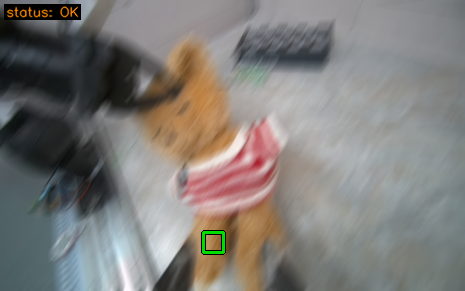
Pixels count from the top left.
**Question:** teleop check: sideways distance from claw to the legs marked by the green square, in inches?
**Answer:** left by 0.4

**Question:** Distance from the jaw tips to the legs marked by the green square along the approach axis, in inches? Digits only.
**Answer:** 3.1

